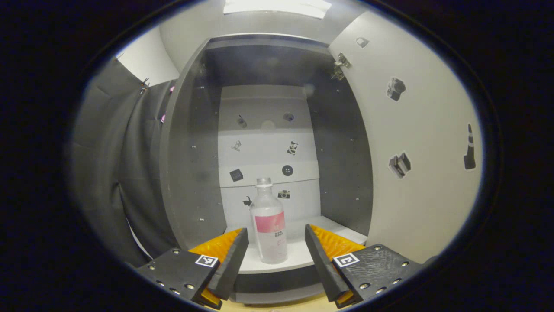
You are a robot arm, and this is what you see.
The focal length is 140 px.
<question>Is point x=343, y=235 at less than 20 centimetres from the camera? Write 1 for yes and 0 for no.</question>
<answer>0</answer>
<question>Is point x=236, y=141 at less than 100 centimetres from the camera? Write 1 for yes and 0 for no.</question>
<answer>1</answer>
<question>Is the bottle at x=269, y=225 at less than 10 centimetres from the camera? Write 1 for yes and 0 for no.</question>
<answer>0</answer>
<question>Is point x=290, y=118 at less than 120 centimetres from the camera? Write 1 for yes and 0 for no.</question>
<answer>1</answer>
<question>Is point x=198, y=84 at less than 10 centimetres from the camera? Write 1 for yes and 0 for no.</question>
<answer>0</answer>
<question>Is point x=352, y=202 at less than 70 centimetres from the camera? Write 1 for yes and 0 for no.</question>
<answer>1</answer>
